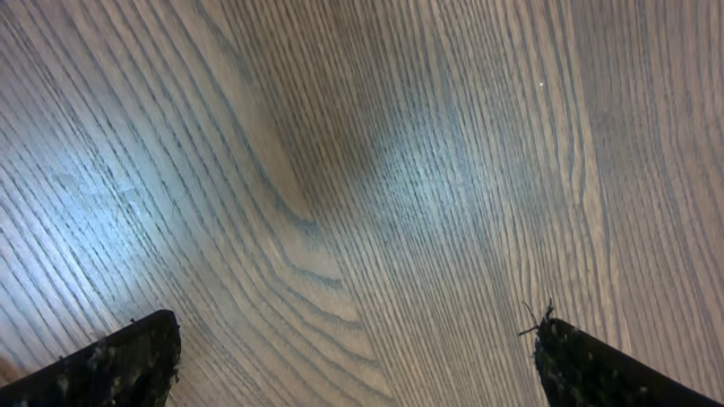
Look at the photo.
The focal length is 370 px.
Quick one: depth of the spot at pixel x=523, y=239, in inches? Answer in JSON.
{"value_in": 8.6}
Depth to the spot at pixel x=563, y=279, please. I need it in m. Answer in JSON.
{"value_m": 0.230}
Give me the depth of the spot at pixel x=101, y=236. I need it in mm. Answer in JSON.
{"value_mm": 187}
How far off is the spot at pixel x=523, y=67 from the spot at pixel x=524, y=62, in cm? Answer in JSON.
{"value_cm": 0.2}
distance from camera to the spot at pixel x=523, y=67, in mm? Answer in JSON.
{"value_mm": 191}
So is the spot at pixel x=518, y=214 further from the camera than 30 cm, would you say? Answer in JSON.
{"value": false}
